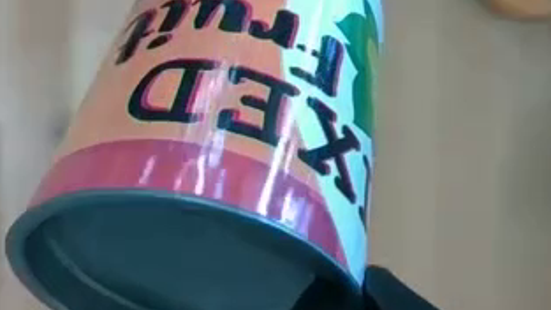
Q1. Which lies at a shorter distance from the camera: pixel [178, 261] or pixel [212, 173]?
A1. pixel [212, 173]

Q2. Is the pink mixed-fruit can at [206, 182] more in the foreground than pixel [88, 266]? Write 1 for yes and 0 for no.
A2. 1

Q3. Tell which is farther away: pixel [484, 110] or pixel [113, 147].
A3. pixel [484, 110]

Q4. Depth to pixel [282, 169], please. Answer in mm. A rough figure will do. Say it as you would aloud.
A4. ninety-two millimetres

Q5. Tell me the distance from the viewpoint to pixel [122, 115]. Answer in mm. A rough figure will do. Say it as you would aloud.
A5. ninety-seven millimetres

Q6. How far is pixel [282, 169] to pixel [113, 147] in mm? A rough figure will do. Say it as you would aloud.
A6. twenty-seven millimetres

